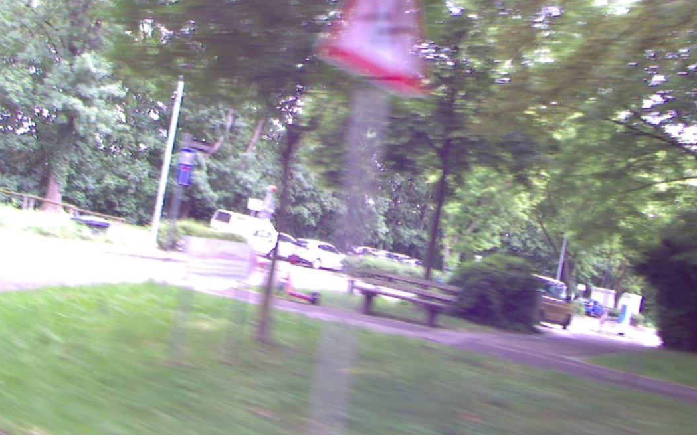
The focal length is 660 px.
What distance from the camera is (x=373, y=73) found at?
3254 mm

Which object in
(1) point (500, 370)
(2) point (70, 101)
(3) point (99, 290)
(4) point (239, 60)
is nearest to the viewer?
(4) point (239, 60)

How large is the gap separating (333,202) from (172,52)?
4668 centimetres

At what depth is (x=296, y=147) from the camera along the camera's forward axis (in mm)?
8539

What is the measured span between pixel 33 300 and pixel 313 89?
4.71 m

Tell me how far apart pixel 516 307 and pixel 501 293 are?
140cm

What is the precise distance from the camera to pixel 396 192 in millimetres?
64243

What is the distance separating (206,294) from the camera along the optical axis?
39.8 ft

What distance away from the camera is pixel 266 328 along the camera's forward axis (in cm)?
837

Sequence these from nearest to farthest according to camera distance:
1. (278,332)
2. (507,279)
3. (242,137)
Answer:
(278,332)
(507,279)
(242,137)

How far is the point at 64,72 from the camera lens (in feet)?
96.4

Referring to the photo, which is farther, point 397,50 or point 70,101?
point 70,101

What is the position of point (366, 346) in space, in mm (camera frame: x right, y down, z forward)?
(242, 1661, 8711)

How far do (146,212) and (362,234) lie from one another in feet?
87.3

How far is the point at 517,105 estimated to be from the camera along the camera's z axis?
9.57m

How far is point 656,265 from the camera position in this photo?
2360 cm

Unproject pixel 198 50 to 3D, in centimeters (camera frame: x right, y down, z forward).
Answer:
(-184, -197, 812)

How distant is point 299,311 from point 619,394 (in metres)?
5.72

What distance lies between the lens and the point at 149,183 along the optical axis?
3555cm

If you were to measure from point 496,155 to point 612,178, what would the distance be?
7.51 m

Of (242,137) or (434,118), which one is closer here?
(434,118)

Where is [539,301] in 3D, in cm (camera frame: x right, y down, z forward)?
(550, 234, 1876)

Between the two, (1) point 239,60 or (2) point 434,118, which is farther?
(2) point 434,118
